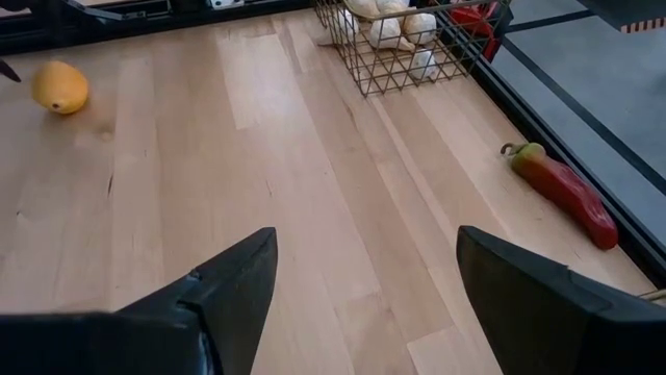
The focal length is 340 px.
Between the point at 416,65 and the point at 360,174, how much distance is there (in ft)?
0.67

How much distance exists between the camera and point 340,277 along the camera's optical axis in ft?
1.01

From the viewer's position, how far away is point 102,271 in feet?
1.01

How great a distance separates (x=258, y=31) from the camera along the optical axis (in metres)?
0.53

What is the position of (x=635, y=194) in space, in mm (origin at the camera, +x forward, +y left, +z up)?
(1386, -1250, -29)

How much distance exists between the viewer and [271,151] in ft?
1.29

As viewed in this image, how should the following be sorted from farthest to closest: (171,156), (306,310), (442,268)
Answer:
(171,156)
(442,268)
(306,310)

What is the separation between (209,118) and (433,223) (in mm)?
295

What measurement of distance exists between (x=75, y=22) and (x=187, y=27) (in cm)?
15.1

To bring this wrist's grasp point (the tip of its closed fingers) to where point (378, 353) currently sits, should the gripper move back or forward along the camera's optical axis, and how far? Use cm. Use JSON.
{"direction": "forward", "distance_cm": 16.3}

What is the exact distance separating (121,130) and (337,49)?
313 millimetres

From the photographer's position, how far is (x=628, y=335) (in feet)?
0.17

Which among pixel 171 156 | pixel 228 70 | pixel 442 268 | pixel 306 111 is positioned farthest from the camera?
pixel 228 70

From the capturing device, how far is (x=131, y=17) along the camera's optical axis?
509mm

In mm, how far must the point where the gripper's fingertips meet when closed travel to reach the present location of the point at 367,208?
243

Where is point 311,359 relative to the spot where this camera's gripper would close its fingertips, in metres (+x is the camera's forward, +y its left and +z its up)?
(0.160, 0.027, -0.119)

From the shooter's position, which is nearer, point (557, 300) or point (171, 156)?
point (557, 300)

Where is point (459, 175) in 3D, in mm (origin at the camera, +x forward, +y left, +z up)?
(376, -141, 13)

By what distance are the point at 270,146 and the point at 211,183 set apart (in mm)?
79

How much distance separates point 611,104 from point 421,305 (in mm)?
1995

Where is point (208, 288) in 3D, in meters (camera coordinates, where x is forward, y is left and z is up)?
(0.067, 0.025, -0.020)

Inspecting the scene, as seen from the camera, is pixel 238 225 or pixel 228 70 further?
pixel 228 70

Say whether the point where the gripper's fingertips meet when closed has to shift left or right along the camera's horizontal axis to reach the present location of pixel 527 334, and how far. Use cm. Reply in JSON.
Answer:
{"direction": "right", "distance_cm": 3.2}

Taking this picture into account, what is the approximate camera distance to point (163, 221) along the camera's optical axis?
0.34 meters

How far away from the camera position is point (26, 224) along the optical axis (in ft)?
1.10

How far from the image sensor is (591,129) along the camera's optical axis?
159.0 centimetres
